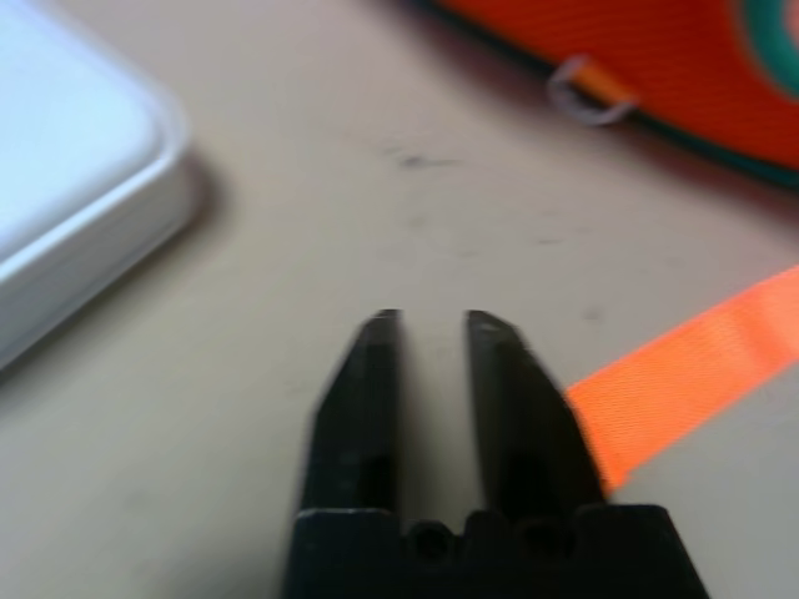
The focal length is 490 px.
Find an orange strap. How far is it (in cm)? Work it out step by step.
Location: (653, 396)
Edge pixels: (676, 328), (721, 410)
Span in pixels = sqrt((721 - 676)^2 + (410 - 328)^2) = 94 px
Actual span: about 2.7 cm
Distance = focal length * actual span / span in pixels = 490 * 2.7 / 94 = 14.1 cm
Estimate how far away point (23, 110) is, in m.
0.113
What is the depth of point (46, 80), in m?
0.118
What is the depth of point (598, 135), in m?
0.189
